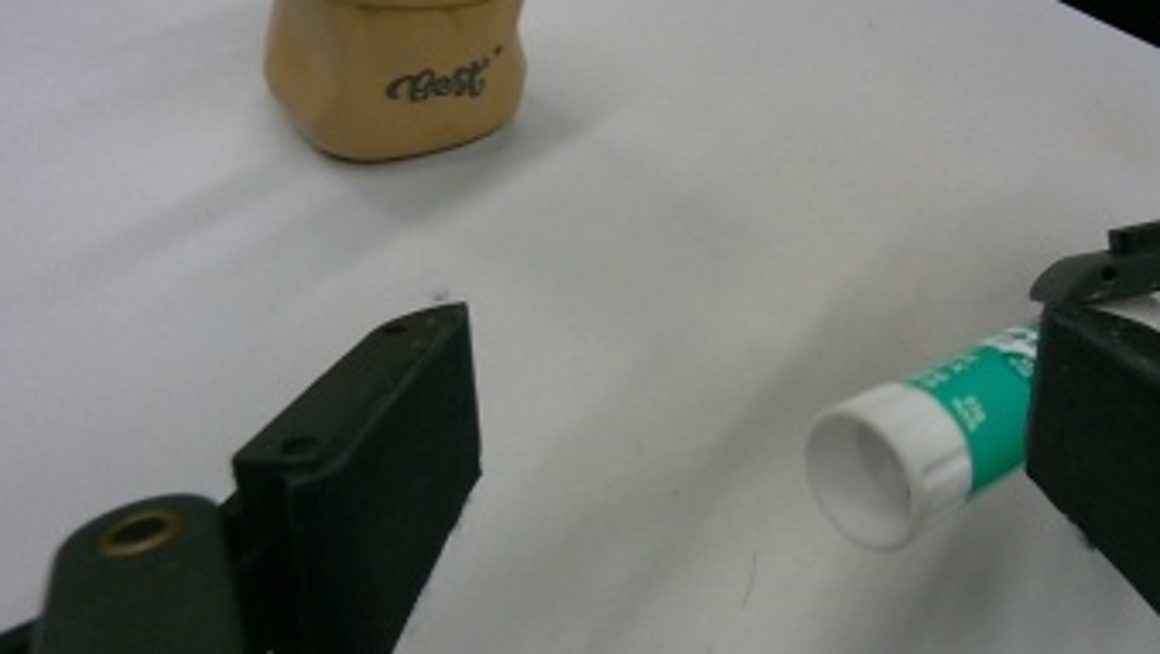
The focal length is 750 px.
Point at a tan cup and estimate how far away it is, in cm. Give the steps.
Pixel: (395, 46)
Edge pixels: (272, 20), (518, 20)
Apparent size = 518 - 272 = 246 px
Actual size ~ 7.4 cm
Depth = focal length * actual size / apparent size = 750 * 7.4 / 246 = 22.6 cm
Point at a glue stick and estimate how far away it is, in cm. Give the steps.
Pixel: (918, 439)
Edge pixels: (910, 379), (964, 501)
Apparent size = sqrt((964 - 910)**2 + (501 - 379)**2) = 133 px
Actual size ~ 2.2 cm
Depth = focal length * actual size / apparent size = 750 * 2.2 / 133 = 12.4 cm
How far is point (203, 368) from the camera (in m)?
0.19
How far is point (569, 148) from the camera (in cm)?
28.1
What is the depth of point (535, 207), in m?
0.26
